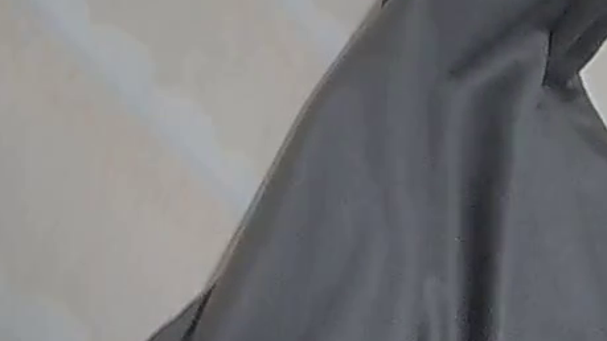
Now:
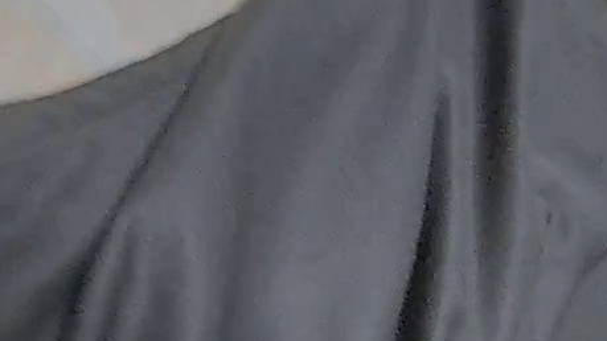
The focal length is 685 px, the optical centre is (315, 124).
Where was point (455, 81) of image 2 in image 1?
[436, 306]
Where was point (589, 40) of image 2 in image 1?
[576, 204]
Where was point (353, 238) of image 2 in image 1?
out of view
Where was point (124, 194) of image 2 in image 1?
out of view
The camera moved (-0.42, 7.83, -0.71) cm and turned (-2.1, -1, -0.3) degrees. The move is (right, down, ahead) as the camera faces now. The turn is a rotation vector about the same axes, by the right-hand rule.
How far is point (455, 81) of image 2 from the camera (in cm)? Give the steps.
Match in image 1: (436, 306)
Lens distortion: small
With the camera's turn undone = (436, 306) rotated by (2.1, 1, 0.3) degrees = (446, 281)
Parallax in y = 281 - 81 = 200 px
Pixels from centre = 281 - 124 = 157 px
Depth = (focal length * move down - pixels from centre * move ahead) / parallax = (685 * 7.83 - 157 * (-0.71)) / 200 = (5363.55 - (-111.47)) / 200 = 5475.02 / 200 = 27.4 cm
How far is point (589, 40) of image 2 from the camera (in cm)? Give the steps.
Match in image 1: (576, 204)
Lens distortion: too large to triangulate
Depth: about 36.5 cm
